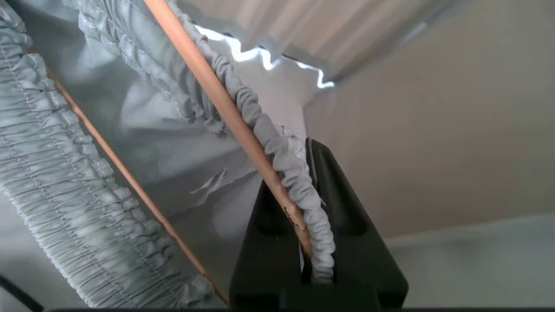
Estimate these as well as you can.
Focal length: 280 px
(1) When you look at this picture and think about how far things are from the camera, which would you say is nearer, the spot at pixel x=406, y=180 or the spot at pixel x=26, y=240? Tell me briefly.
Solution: The spot at pixel x=26, y=240, I think.
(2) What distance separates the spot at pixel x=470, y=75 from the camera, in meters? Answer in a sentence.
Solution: It's 0.953 metres away.
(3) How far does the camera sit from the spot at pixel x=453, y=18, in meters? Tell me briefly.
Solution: 1.025 metres.
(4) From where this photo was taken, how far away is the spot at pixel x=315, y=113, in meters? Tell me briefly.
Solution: Estimated at 1.599 metres.
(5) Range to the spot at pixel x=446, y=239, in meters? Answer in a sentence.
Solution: It's 0.936 metres away.
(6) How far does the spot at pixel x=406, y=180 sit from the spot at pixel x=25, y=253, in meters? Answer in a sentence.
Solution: They're about 1.308 metres apart.
